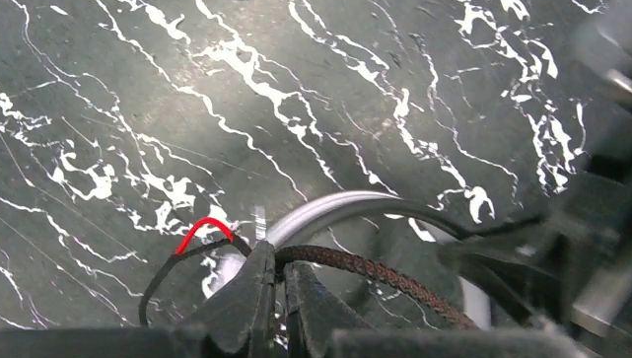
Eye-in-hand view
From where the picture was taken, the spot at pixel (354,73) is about 0.320 metres away.
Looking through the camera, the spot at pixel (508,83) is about 0.350 metres away.
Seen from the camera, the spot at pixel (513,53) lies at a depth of 0.347 metres.
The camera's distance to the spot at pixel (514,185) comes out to 0.364 metres.
